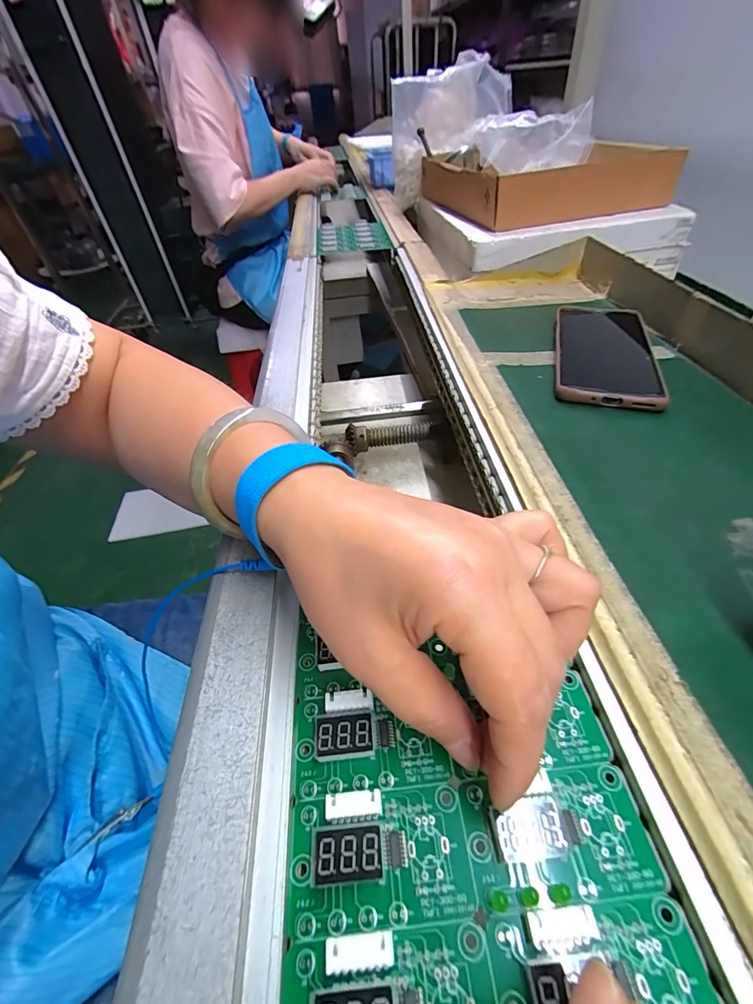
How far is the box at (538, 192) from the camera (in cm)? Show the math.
Edges: (420, 194), (681, 172)
Actual span ≈ 41.2 cm
Span in the image = √((681 - 420)² + (194 - 172)²) = 262 px
Focal length ≈ 410 px
Depth = focal length · actual span / span in the image = 410 · 41.2 / 262 = 64.5 cm
